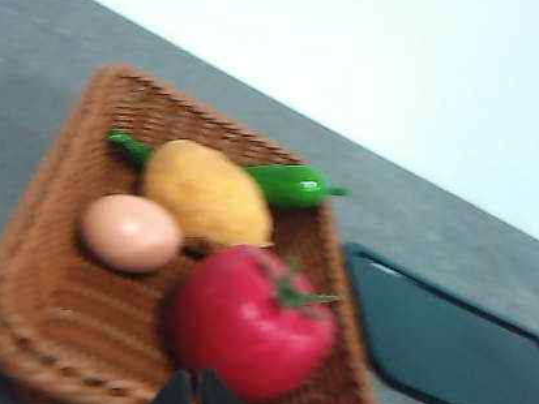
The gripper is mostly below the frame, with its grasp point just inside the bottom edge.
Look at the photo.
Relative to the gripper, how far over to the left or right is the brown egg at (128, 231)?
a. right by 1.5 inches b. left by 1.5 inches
b
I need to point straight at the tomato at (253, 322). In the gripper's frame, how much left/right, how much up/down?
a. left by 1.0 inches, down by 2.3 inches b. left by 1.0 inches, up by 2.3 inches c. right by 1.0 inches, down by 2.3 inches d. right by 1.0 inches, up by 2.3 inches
c
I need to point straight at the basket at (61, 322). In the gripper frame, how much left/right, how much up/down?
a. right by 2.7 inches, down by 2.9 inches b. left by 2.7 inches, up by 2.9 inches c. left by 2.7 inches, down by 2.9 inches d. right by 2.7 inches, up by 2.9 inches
c
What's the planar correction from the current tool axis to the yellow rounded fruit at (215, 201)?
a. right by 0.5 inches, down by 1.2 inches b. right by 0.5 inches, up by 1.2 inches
a
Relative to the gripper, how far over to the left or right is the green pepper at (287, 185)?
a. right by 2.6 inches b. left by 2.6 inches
a
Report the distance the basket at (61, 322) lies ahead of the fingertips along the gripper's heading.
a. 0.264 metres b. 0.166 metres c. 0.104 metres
b
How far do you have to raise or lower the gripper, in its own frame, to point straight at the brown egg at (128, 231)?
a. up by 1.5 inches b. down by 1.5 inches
b
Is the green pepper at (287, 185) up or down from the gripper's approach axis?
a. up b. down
b
